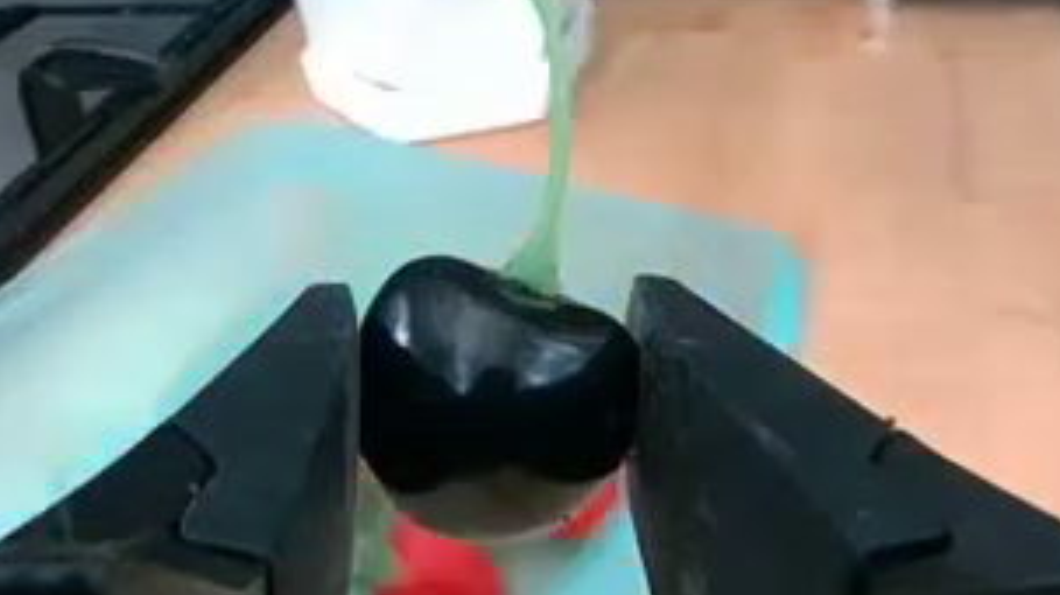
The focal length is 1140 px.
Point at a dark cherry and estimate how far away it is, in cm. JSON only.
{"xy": [495, 362], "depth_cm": 9.4}
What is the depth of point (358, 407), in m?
0.092
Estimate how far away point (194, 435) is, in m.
0.073
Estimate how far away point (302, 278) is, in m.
0.408
